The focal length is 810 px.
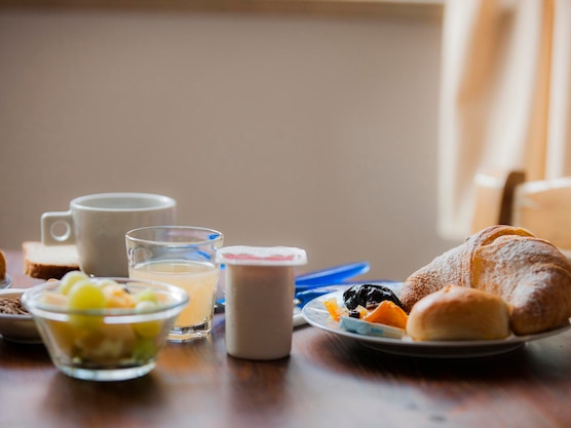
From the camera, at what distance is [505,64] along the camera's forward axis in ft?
7.42

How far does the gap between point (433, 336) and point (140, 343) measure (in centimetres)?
30

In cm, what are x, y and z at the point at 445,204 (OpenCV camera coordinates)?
(45, -3, 232)

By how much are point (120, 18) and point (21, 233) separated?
686 millimetres

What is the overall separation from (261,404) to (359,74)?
1767 millimetres

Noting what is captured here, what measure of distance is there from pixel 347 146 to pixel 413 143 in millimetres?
199

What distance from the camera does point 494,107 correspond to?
229 centimetres

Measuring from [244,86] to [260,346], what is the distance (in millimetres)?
1586

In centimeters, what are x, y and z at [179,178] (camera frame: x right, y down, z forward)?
(-31, -11, 239)

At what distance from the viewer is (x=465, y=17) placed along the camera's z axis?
7.30 ft

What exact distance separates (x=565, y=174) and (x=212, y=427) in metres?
1.59

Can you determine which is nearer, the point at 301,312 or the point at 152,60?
the point at 301,312

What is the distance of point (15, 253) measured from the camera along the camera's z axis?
155cm

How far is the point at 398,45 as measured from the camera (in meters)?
2.37

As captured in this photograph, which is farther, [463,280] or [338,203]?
[338,203]

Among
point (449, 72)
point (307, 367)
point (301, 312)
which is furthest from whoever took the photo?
point (449, 72)

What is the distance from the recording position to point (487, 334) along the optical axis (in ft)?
2.73

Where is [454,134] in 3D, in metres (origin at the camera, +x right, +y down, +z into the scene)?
(0.47, -0.22, 2.28)

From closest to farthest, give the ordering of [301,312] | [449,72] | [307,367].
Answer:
[307,367], [301,312], [449,72]

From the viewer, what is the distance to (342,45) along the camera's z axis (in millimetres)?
2366

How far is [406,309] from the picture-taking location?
38.7 inches

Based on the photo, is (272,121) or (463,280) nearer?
(463,280)

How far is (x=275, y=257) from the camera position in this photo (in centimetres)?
87
